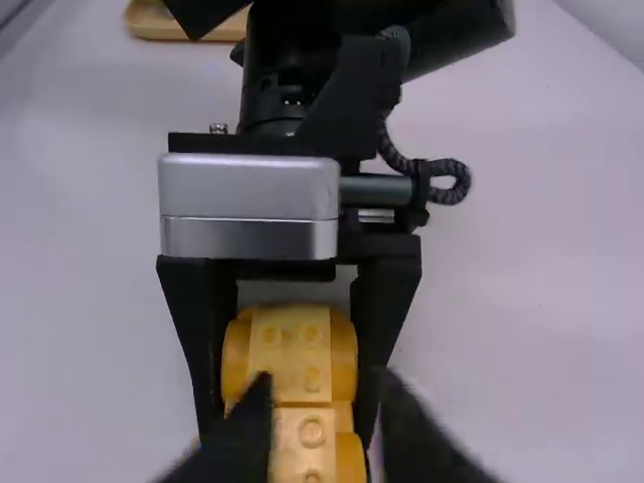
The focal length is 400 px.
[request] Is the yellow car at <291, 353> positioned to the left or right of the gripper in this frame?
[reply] left
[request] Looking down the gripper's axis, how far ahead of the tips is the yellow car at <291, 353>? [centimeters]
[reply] 4.8
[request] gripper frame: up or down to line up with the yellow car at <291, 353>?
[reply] down
